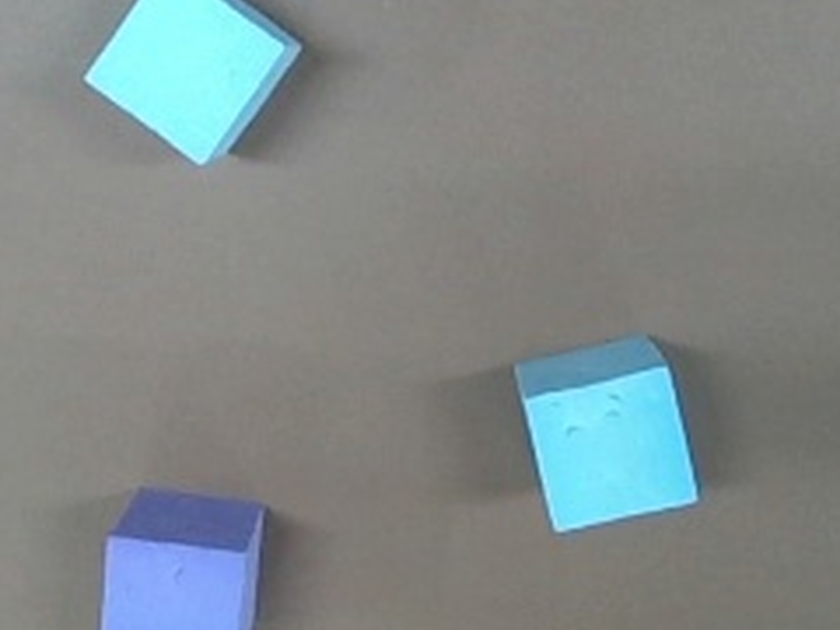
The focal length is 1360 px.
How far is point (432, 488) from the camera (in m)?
0.628
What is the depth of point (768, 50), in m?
0.582
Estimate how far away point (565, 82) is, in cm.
59.1
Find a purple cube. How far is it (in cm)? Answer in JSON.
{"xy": [183, 582], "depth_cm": 58.2}
